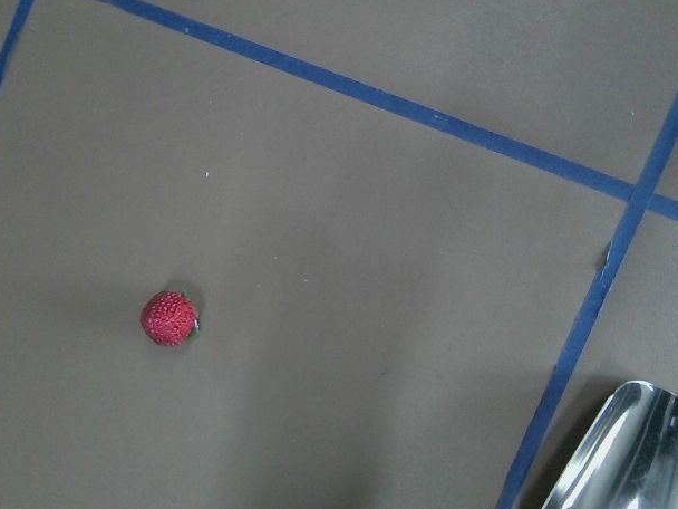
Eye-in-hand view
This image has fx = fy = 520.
> I'd like the distance from the camera to the spot at (108, 199). In meters, please.
0.330 m.
> Estimate how far the spot at (104, 349) lies from the spot at (108, 199) in the physical scene. In meters, please.
0.096 m.
> What's the z-distance of the spot at (357, 86) from the camera (meters)?
0.306 m.
> What's the z-distance of the spot at (104, 349) from the camera (meters)?
0.331 m.
